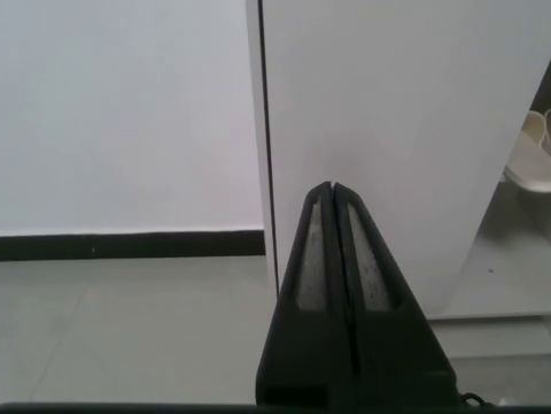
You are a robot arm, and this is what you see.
Estimate depth: the surface at (105, 174). I need it in inches. Number only.

25.4

Between the surface at (493, 23) and the surface at (115, 373), how much farther out is the latter (inches)? Number only.

13.6

Depth reading at the surface at (131, 332) (inches)? Number only.

25.4

Which one is more in the foreground, the surface at (526, 61) or the surface at (28, 125)?

surface at (526, 61)

How far would I have to move to get from the surface at (526, 61) to the surface at (493, 23) in a straight line (inches)? Number only.

1.7

Estimate how far from the lens the surface at (219, 165) is. I need it in inches. Number only.

24.8

